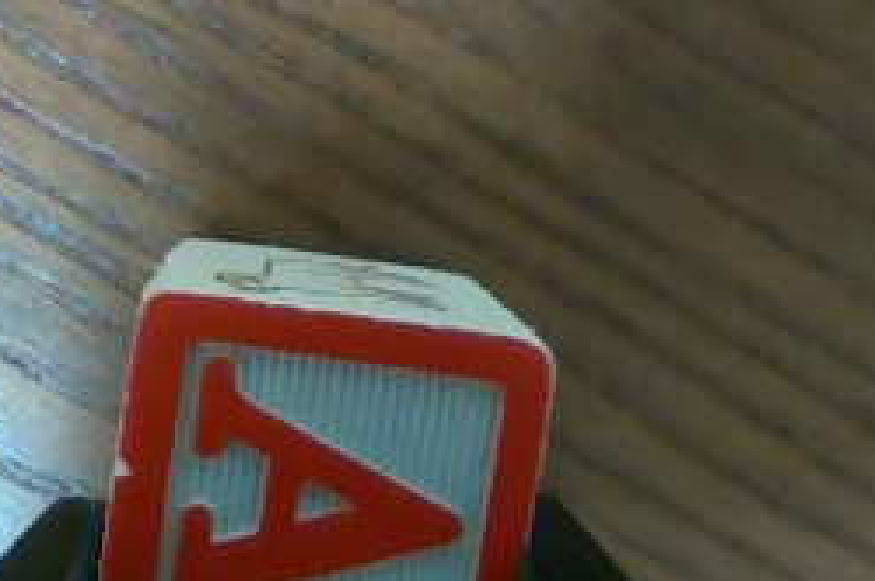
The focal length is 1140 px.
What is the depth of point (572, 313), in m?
0.112
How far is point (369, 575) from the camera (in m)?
0.078
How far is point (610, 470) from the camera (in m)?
0.112
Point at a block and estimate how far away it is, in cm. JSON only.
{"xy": [341, 383], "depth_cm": 7.8}
